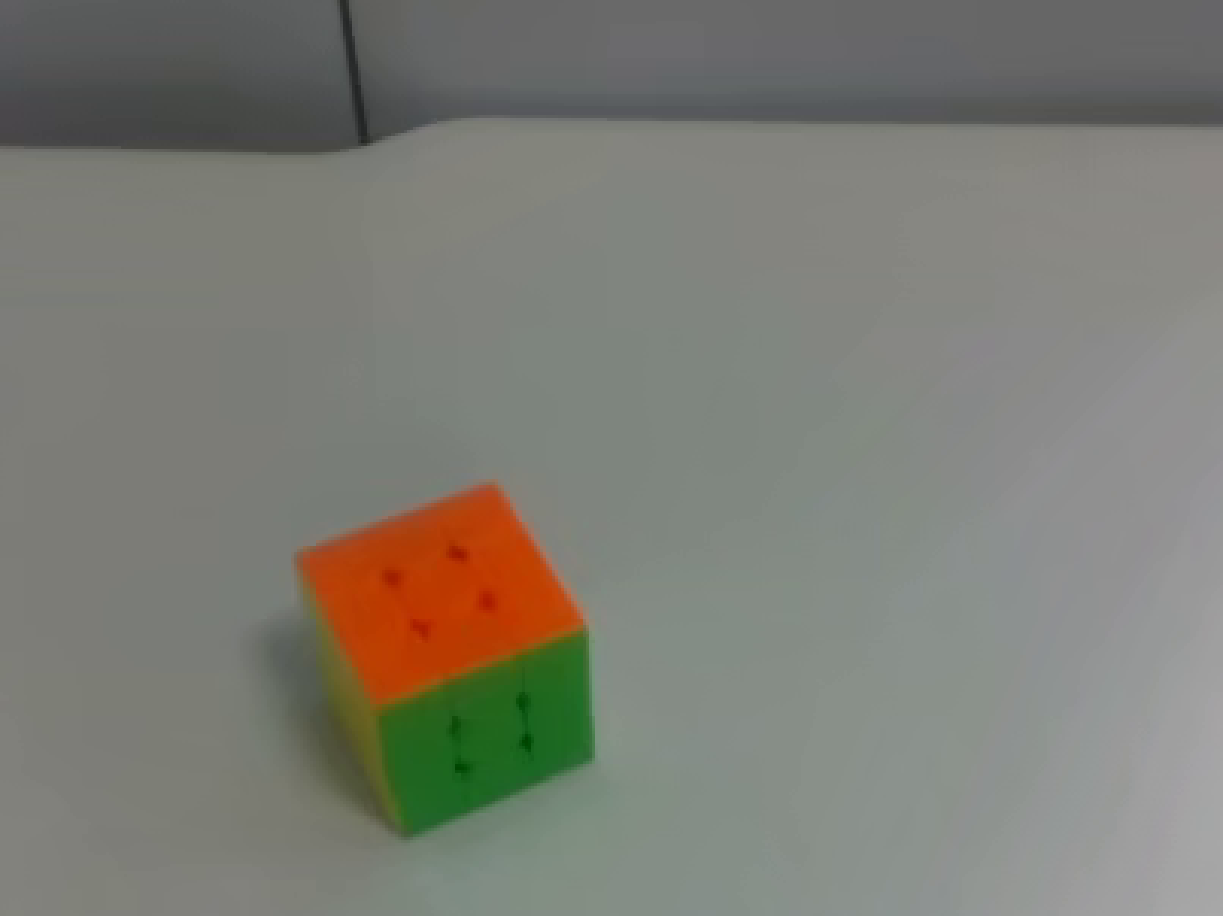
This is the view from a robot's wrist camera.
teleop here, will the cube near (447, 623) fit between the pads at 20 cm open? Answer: Yes
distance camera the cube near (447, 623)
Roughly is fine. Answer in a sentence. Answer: The cube near (447, 623) sits 44 cm from the camera.
